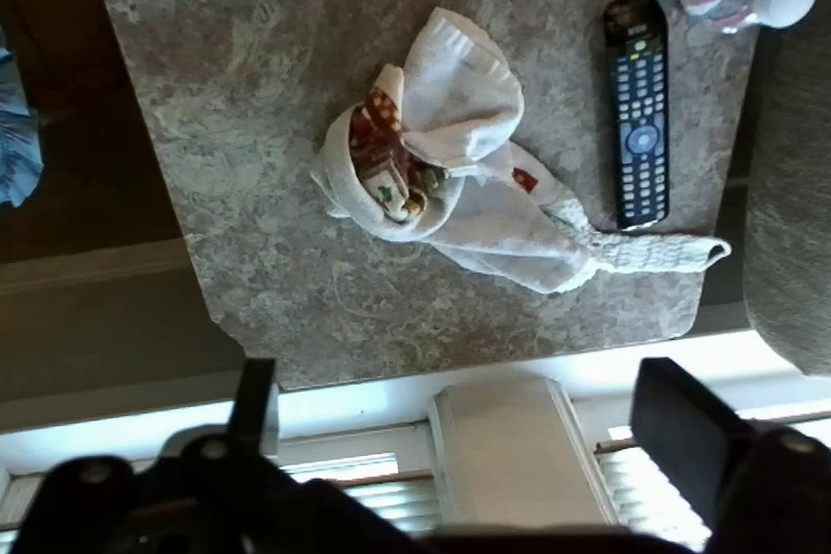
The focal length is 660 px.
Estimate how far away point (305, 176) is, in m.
0.62
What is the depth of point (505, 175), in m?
0.59
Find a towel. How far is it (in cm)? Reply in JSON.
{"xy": [425, 174], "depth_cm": 57.5}
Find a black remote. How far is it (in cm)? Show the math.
Pixel: (634, 18)
Endpoints: (613, 113), (667, 110)
Apparent span = √((667 - 613)² + (113 - 110)²) = 54 px
True span ≈ 4.6 cm
Depth = focal length · true span / apparent span = 660 · 4.6 / 54 = 56.2 cm
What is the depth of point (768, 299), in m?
0.65
